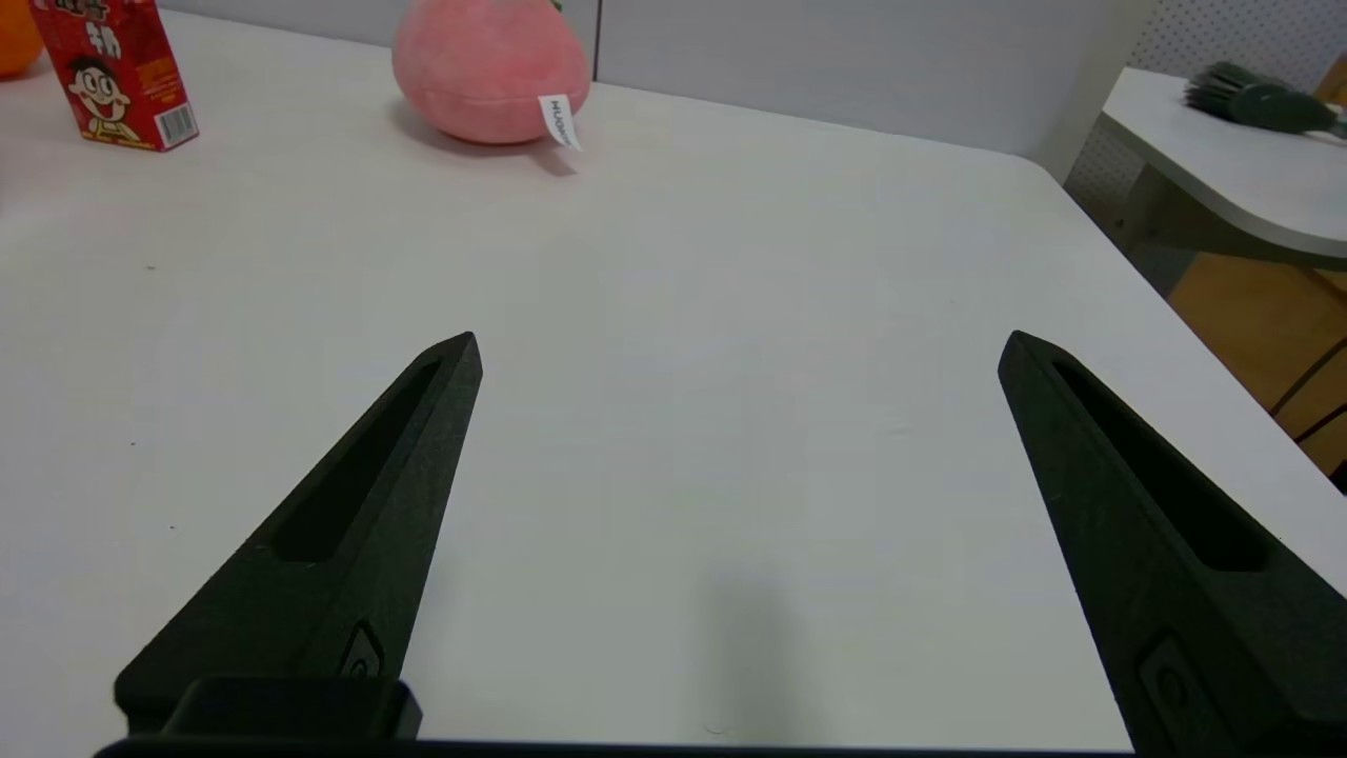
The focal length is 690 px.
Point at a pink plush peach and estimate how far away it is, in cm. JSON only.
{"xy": [488, 54], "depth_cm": 39.9}
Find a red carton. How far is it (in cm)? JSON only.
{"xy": [105, 38], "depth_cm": 34.8}
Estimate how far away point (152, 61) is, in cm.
36.7
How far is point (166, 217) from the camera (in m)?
0.335
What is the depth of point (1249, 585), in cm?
7.0
